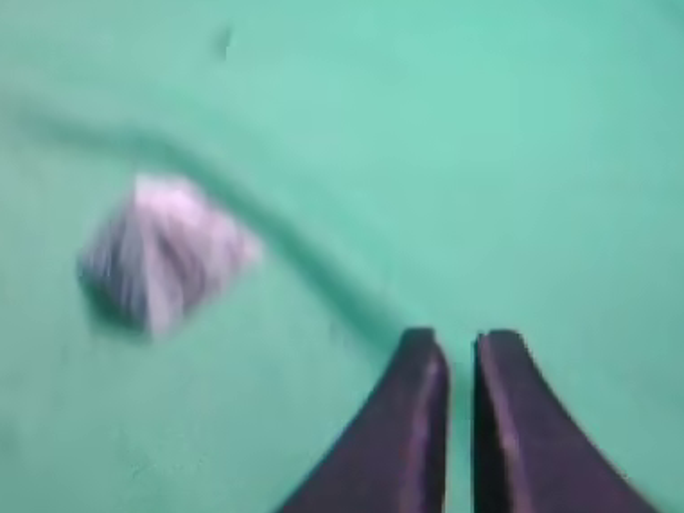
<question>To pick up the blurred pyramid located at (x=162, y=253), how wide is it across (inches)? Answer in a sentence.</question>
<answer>The blurred pyramid located at (x=162, y=253) is roughly 2.2 in across.</answer>
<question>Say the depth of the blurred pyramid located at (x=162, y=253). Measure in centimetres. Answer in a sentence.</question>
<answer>The depth of the blurred pyramid located at (x=162, y=253) is 37.1 cm.</answer>
